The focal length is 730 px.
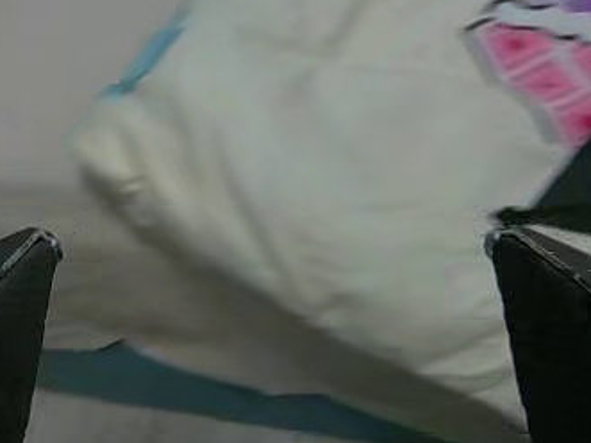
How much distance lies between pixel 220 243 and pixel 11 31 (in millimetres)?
222

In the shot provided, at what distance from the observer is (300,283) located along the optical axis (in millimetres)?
330

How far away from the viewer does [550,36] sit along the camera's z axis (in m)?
0.399

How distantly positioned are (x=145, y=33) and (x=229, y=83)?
0.112 meters

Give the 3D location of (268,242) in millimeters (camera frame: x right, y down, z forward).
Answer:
(-12, 9, 327)

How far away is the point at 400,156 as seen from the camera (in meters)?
0.355

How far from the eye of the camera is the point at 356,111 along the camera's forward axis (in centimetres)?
35.9

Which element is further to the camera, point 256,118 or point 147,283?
point 147,283

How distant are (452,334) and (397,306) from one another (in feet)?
0.098

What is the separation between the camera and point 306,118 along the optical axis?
34.8cm

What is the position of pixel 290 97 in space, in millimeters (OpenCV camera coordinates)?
(-3, -60, 350)

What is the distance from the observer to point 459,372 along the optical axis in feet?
1.155

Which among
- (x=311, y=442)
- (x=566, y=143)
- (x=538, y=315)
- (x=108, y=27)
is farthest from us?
(x=311, y=442)

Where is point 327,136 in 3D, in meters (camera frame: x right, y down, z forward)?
(0.015, -0.041, 0.348)

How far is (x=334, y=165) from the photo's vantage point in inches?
13.48

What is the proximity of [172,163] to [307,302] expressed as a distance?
88mm

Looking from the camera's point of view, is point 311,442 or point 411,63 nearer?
point 411,63

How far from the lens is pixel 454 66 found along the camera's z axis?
0.384 m

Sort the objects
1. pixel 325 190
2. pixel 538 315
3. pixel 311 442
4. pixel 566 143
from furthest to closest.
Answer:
pixel 311 442
pixel 566 143
pixel 325 190
pixel 538 315

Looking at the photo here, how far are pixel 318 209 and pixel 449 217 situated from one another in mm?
64

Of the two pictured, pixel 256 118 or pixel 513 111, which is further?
pixel 513 111

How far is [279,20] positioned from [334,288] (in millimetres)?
141

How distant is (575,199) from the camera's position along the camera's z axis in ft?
1.208
